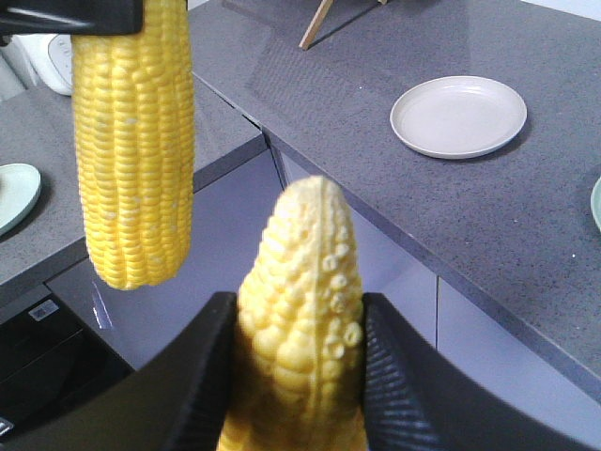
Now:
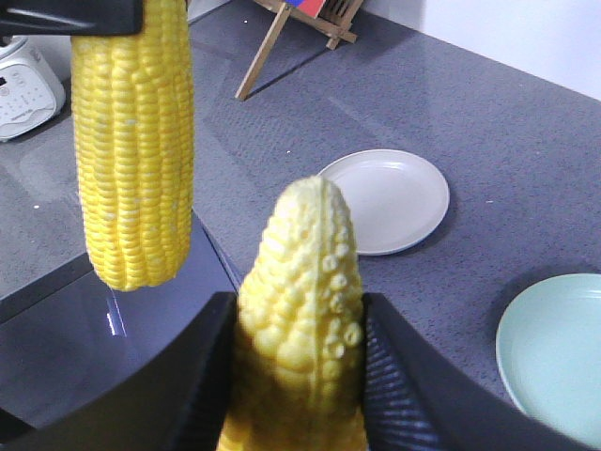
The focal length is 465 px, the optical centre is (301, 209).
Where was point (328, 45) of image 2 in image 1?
[379, 0]
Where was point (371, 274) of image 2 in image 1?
[462, 175]
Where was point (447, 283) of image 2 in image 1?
[533, 175]
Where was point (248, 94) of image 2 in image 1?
[311, 43]
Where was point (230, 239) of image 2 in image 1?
[323, 157]
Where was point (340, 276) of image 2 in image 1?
moved
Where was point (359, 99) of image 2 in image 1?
[419, 42]
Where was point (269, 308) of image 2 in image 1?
moved
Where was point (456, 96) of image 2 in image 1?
[511, 35]
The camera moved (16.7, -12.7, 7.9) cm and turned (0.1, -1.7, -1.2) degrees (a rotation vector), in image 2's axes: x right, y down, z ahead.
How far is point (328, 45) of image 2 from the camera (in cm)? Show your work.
In image 1: (379, 0)
Lens distortion: small
Corrected for the turn = (379, 0) rotated by (-0.1, 1.7, 1.2) degrees = (398, 2)
Disparity in x = 398 − 328 = 70 px
Pixels from centre = 398 − 301 = 97 px
Depth = (focal length × move right − pixels from centre × move ahead) ÷ disparity = (465 × 16.7 − 97 × 7.9) ÷ 70 = (7765.5 − 766.3) ÷ 70 = 6999.2 ÷ 70 = 100.0 cm
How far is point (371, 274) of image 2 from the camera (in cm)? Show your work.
In image 1: (462, 175)
Lens distortion: small
Corrected for the turn = (462, 175) rotated by (-0.1, 1.7, 1.2) degrees = (478, 179)
Disparity in x = 478 − 371 = 107 px
Pixels from centre = 478 − 301 = 177 px
Depth = (focal length × move right − pixels from centre × move ahead) ÷ disparity = (465 × 16.7 − 177 × 7.9) ÷ 107 = (7765.5 − 1398.3) ÷ 107 = 6367.2 ÷ 107 = 59.5 cm
